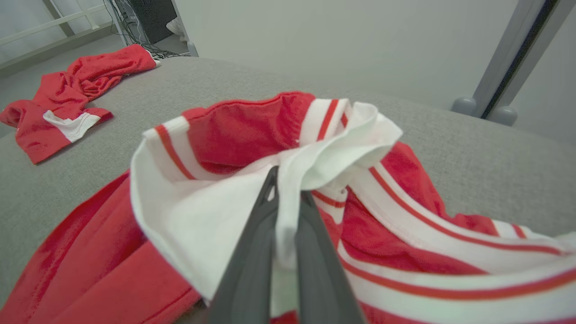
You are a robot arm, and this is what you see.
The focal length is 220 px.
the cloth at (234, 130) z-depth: 120 millimetres.
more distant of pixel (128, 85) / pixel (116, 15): Pixel (116, 15).
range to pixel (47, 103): 304 millimetres.
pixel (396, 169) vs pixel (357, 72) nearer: Pixel (396, 169).
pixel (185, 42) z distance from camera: 1530 millimetres.
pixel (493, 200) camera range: 141 millimetres.
